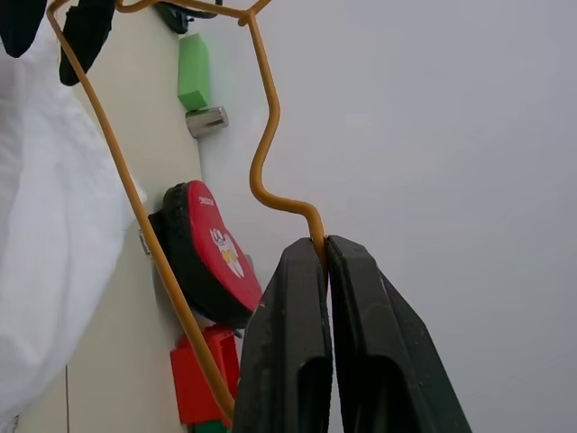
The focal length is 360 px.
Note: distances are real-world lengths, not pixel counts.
From the point at (65, 286) to the point at (104, 204) it is 115 mm.
Of the point at (104, 204) and the point at (413, 329), the one sitting further away is the point at (104, 204).
Looking at the point at (175, 400) and the point at (75, 280), the camera sits closer to the point at (75, 280).
The point at (65, 286) appears at a camera distance of 301 mm.
In this photo, of the point at (164, 346) and the point at (78, 229), the more distant one is the point at (164, 346).
The point at (75, 280) and the point at (413, 329) are 331 mm apart.
